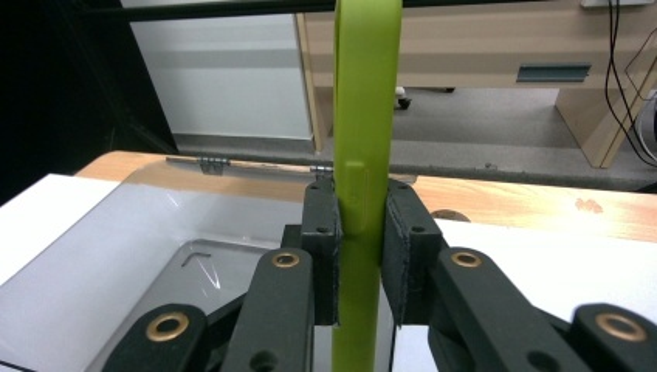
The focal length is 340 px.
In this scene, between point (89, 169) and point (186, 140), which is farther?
point (186, 140)

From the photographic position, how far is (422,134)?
5.418 ft

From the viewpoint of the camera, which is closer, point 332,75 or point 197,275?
point 197,275

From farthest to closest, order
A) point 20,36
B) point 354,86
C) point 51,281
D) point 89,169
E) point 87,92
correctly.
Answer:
point 87,92 → point 20,36 → point 89,169 → point 51,281 → point 354,86

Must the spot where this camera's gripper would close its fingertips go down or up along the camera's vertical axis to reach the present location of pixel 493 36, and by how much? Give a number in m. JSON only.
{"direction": "up", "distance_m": 0.511}

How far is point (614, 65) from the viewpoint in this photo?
1.11 metres

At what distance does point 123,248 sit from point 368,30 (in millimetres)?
283

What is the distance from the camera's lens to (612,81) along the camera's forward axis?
1.14 meters

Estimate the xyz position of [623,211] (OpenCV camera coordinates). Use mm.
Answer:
(313, 28, 353)

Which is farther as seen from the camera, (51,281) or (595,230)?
(595,230)

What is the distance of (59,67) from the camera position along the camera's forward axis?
1230mm

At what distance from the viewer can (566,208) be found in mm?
365

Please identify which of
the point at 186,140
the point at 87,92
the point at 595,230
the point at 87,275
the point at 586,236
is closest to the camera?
the point at 87,275

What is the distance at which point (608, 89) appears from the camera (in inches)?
45.87

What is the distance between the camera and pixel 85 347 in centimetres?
25.3

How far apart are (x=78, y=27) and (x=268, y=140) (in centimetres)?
82.0

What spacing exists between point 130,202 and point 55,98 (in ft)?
4.38

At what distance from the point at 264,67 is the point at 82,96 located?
727mm

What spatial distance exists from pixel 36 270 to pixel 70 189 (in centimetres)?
29.0

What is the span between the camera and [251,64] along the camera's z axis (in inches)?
54.74

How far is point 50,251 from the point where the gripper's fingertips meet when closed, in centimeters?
22.5

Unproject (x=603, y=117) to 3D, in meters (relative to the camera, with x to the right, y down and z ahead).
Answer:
(1.081, -0.268, 1.308)

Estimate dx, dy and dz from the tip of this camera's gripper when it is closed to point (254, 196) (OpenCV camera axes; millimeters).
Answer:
(-71, 3, 178)

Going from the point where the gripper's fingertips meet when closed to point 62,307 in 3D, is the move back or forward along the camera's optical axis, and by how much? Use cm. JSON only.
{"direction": "forward", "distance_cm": 11.9}

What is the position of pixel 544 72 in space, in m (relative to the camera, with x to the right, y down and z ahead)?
(0.761, -0.398, 1.172)

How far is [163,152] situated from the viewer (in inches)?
58.51

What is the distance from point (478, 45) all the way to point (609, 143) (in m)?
0.66
